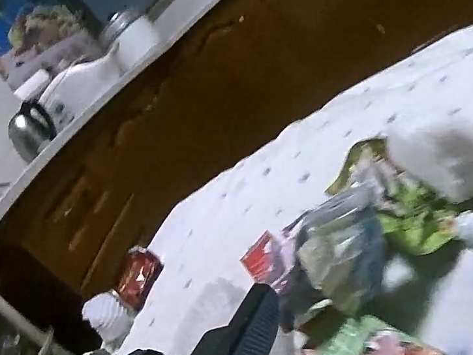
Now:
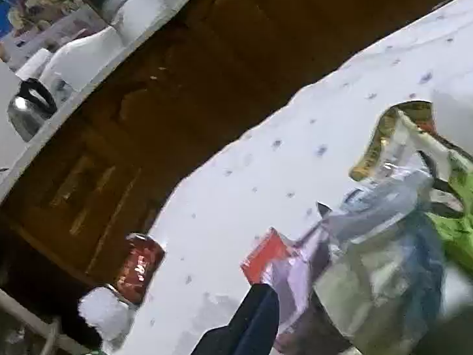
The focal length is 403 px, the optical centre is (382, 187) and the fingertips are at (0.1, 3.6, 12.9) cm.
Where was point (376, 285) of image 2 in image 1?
[337, 252]
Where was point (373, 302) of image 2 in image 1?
[335, 262]
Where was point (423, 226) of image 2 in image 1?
[371, 217]
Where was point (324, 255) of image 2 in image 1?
[304, 234]
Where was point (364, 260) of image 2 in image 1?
[330, 236]
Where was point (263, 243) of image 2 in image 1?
[259, 241]
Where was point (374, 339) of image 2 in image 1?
[336, 288]
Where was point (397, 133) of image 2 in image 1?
[361, 161]
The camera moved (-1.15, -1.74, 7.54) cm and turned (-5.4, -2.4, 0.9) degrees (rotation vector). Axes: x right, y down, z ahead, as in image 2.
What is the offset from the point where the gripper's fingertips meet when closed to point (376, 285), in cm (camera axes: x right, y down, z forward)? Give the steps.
Same point in image 1: (337, 252)
Lens distortion: small
Without the rotation = (337, 252) rotated by (5.4, 2.4, -0.9) degrees = (355, 214)
Disparity in y = 214 - 285 = -71 px
Pixels from centre = 214 - 187 = 27 px
Depth = (focal length · move down - pixels from centre · move ahead) / disparity = (403 · (-1.74) - 27 · 7.54) / (-71) = (-701.22 - 203.58) / (-71) = -904.8 / (-71) = 12.7 cm
Right of the camera = (x - centre x) · depth / focal length = (376 - 382) · 12.7 / 403 = -0.2 cm
Down from the camera = (y - centre y) · depth / focal length = (285 - 187) · 12.7 / 403 = 3.1 cm
From the fingertips = (right, down, depth) - fingertips = (-0.2, 3.1, 12.7) - (0.1, 3.6, 12.9) = (-0.3, -0.5, -0.2) cm
Between the fingers? yes
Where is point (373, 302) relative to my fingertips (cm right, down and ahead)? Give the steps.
Same point in image 1: (335, 262)
Lens distortion: small
Without the rotation = (335, 262) rotated by (5.4, 2.4, -0.9) degrees = (353, 224)
Disparity in y = 224 - 302 = -78 px
Pixels from centre = 224 - 187 = 37 px
Depth = (focal length · move down - pixels from centre · move ahead) / disparity = (403 · (-1.74) - 37 · 7.54) / (-78) = (-701.22 - 278.98) / (-78) = -980.2 / (-78) = 12.6 cm
Right of the camera = (x - centre x) · depth / focal length = (373 - 382) · 12.6 / 403 = -0.3 cm
Down from the camera = (y - centre y) · depth / focal length = (302 - 187) · 12.6 / 403 = 3.6 cm
From the fingertips = (right, down, depth) - fingertips = (-0.3, 3.6, 12.6) - (0.1, 3.6, 12.9) = (-0.4, 0.0, -0.3) cm
Between the fingers? yes
